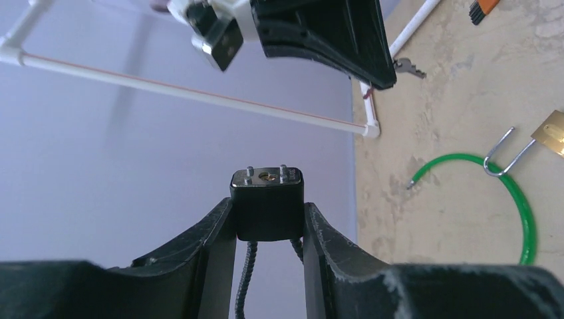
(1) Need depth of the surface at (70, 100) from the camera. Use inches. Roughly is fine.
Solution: 30 inches
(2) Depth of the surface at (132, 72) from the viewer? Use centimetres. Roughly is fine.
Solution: 86 centimetres
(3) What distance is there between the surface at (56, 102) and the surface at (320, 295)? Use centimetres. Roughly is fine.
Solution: 95 centimetres
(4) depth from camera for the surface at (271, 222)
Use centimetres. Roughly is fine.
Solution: 13 centimetres
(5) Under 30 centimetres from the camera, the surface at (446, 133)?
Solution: No
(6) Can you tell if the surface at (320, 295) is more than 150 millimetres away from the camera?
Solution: No
